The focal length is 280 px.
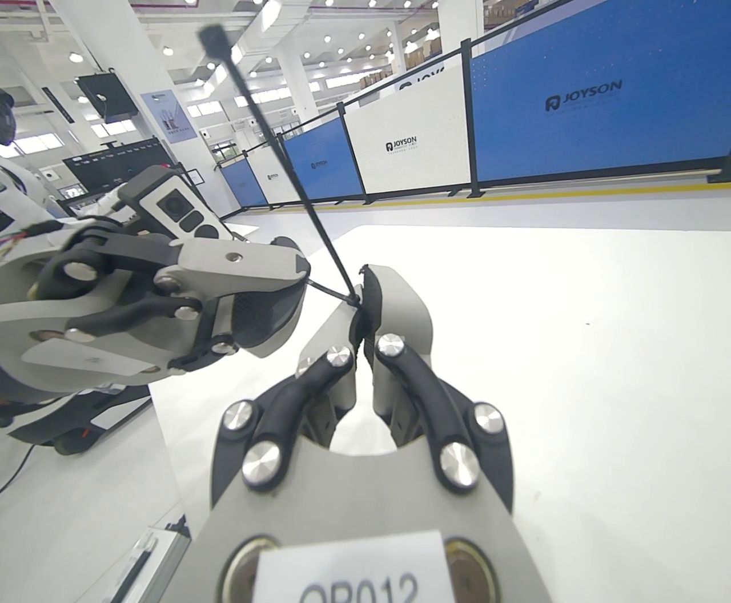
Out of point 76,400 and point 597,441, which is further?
point 76,400

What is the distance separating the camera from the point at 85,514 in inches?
39.98

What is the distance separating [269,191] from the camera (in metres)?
4.35

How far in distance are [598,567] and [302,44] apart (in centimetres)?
727.1

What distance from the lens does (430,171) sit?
2.58 m

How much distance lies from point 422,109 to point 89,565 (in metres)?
3.28

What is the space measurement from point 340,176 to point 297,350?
10.944ft

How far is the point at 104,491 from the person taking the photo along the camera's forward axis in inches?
42.25

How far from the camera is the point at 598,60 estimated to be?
1521 millimetres

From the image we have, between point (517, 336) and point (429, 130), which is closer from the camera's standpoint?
point (517, 336)

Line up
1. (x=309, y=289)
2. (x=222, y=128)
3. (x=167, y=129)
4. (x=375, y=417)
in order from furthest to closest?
(x=222, y=128)
(x=167, y=129)
(x=309, y=289)
(x=375, y=417)

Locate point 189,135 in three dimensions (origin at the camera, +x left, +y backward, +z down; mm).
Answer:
(3188, -4410, -2675)

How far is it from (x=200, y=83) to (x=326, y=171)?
4.38m

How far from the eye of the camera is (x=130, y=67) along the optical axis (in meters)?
3.79

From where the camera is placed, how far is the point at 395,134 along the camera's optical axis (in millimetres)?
2571

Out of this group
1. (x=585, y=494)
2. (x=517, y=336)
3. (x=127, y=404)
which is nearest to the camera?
(x=585, y=494)

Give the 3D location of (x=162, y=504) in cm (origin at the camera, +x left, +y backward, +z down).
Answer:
(79.8, -95.1, 82.5)

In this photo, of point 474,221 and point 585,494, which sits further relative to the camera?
point 474,221

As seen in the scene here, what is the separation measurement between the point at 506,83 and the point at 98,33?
18.246 ft

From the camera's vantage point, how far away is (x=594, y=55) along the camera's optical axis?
1.52 meters

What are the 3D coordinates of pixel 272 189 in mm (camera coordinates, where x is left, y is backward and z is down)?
(1641, -4259, -1654)

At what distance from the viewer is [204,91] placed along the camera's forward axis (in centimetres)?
519.4

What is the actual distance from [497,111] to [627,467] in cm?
246.8
